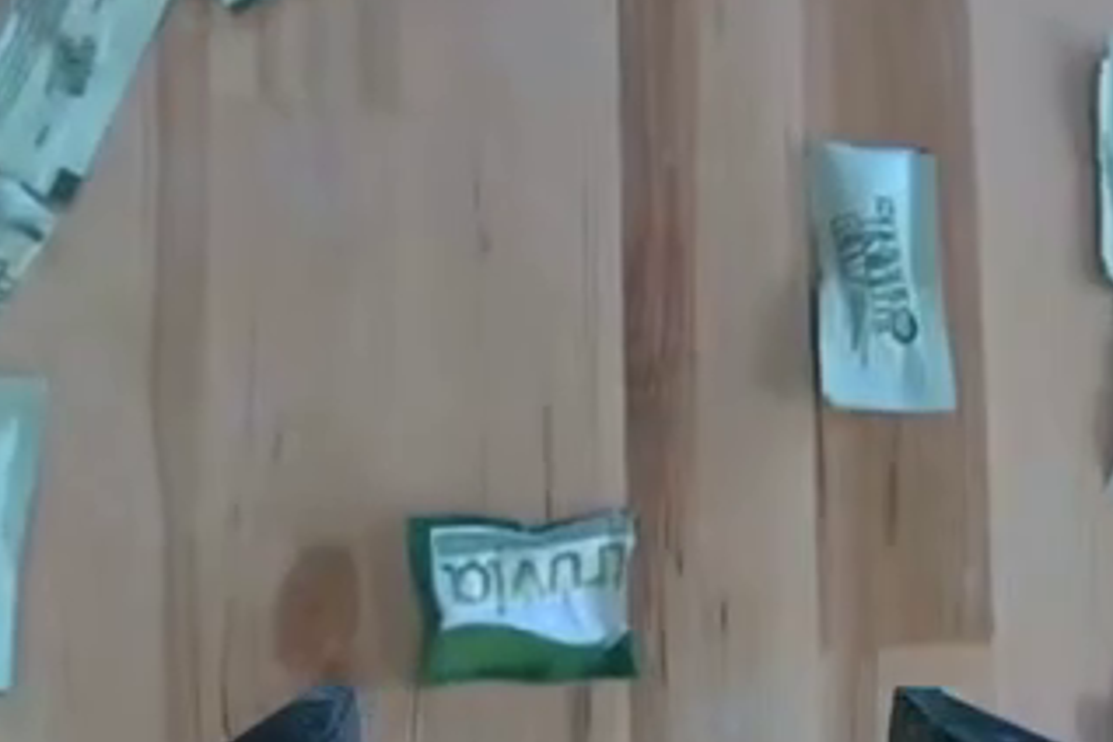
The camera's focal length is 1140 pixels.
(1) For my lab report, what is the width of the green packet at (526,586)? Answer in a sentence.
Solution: To grasp the green packet at (526,586), the gripper must open about 4.4 cm.
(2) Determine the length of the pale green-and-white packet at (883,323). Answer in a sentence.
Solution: Taking its longest dimension, the pale green-and-white packet at (883,323) measures about 6.0 cm.
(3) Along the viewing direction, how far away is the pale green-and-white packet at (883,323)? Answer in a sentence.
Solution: The distance between the lens and the pale green-and-white packet at (883,323) is 25.6 cm.
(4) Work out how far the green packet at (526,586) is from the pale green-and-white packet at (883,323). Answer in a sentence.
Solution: The Euclidean distance from the green packet at (526,586) to the pale green-and-white packet at (883,323) measures 10.2 cm.
